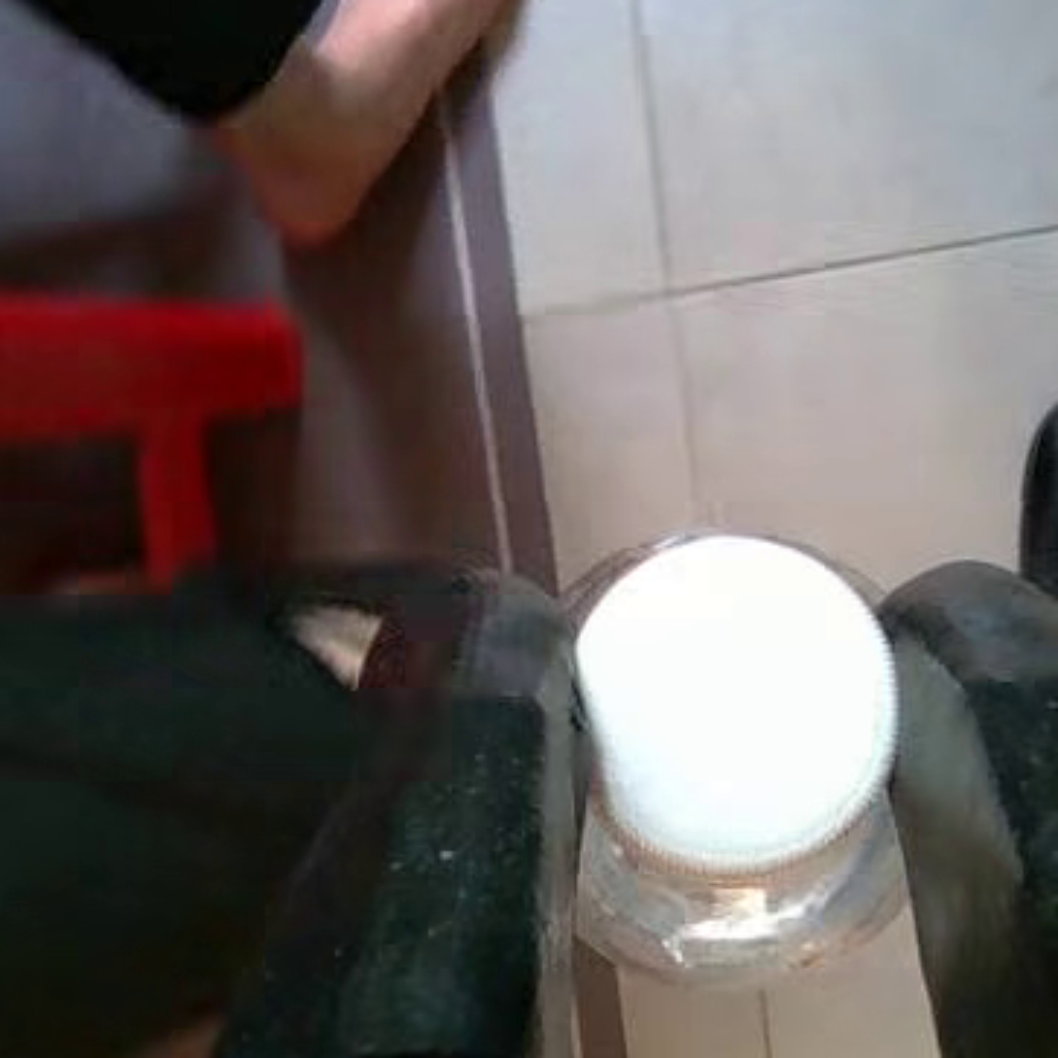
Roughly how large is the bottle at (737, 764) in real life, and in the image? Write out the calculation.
Actual size: about 3.8 cm
Endpoints: (732, 533), (743, 976)
Size in pixels = sqrt((743 - 732)^2 + (976 - 533)^2) = 443 px
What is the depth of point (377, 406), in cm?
71.2
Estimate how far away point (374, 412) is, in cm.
71.3
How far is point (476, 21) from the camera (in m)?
0.662
